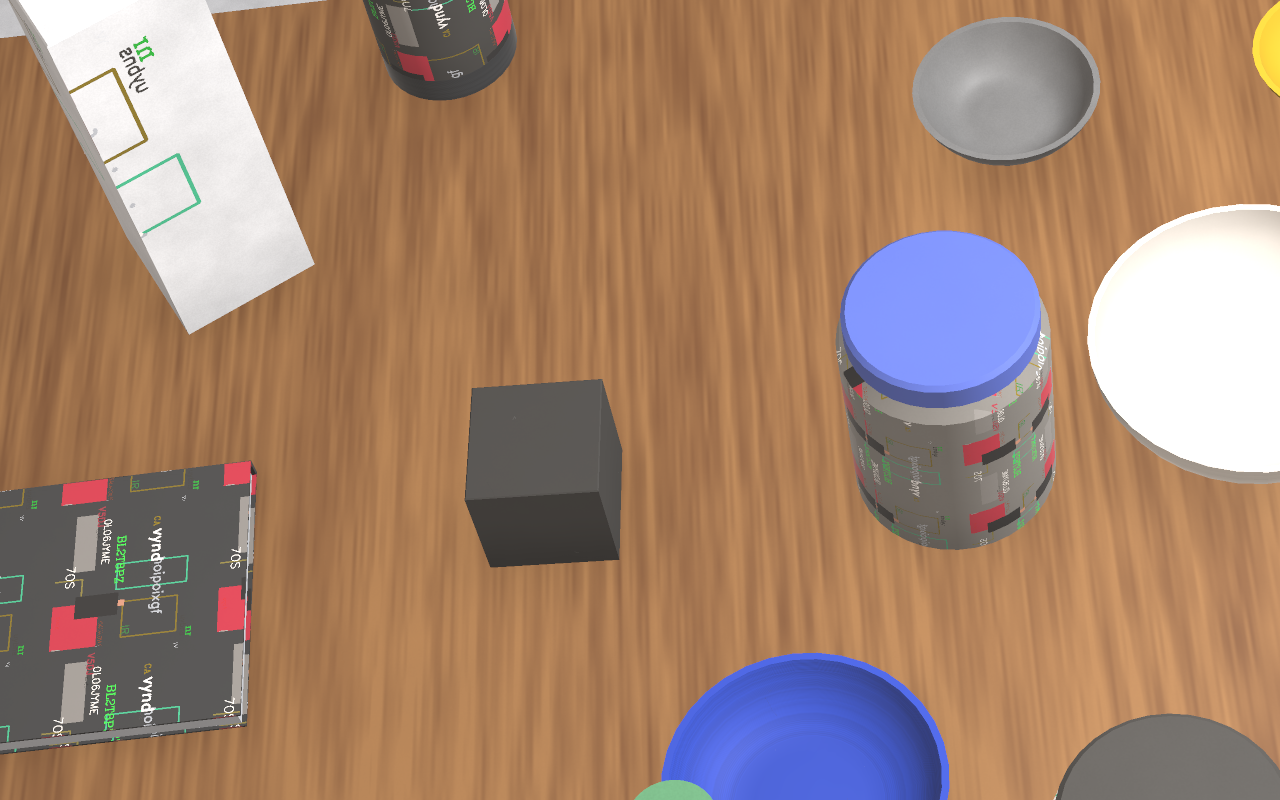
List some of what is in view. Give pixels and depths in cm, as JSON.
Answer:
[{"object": "block", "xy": [544, 473], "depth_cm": 114.8}]

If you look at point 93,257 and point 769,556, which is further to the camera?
point 93,257

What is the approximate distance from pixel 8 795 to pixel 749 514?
34.1 cm

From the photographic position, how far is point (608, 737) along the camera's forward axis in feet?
3.734

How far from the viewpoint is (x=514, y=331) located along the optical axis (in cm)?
126.4

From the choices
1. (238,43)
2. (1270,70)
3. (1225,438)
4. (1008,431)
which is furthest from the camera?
(238,43)

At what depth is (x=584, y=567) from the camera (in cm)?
118.6

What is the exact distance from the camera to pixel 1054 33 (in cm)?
128.3

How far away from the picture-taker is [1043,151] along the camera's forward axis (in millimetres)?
1243

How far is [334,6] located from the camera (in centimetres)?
139.8

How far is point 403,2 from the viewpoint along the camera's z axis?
1292 millimetres

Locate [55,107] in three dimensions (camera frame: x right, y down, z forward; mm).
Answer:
(-298, -149, 1387)

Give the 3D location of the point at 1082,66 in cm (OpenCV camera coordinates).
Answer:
(20.7, -15.6, 127.4)

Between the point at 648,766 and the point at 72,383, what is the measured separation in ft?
1.157

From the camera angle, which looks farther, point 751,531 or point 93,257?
point 93,257

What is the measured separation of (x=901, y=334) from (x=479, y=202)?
0.987ft

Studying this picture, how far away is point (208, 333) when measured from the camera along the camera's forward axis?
129.0 centimetres

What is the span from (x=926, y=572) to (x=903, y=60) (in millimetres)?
288
